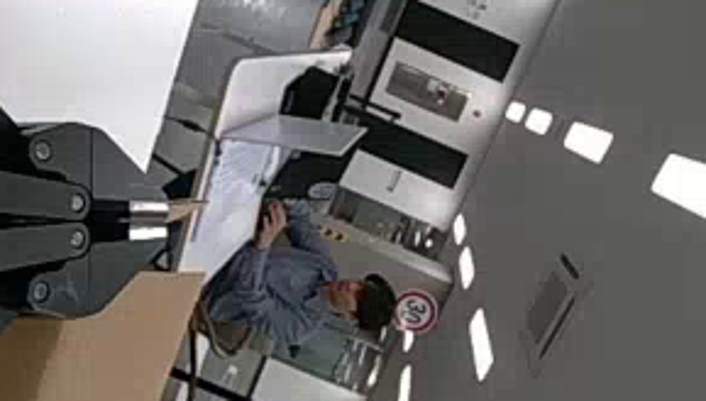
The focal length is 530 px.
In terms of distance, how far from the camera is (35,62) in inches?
14.24

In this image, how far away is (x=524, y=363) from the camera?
4287 millimetres

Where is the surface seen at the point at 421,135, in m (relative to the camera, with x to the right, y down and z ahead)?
(1.264, -1.180, 9.685)

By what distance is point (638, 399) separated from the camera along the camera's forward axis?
268.7 centimetres

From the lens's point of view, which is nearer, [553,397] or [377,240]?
[553,397]

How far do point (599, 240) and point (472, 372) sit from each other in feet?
7.51

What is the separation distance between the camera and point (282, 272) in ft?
6.59

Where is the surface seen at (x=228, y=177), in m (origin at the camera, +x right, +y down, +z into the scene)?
(-0.274, -0.051, 1.192)

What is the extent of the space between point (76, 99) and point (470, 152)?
9.48 metres

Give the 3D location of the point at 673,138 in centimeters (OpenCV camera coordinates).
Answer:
(213.9, -41.8, 342.3)

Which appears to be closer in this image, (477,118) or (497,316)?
(497,316)

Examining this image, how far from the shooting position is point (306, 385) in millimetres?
10668

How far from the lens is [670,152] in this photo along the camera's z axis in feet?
11.13

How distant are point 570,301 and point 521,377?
0.79m

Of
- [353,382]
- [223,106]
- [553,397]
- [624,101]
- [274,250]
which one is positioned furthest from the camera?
[353,382]

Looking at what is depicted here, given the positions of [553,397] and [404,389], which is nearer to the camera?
[553,397]

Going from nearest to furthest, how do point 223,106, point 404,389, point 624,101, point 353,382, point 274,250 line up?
point 223,106, point 274,250, point 624,101, point 404,389, point 353,382

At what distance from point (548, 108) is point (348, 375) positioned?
264.88 inches

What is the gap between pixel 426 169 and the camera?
981.9 centimetres

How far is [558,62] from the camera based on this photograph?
713.4cm

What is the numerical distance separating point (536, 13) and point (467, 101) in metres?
1.80

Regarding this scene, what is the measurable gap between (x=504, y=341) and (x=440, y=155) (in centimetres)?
522.7

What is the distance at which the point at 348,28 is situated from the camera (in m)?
5.16
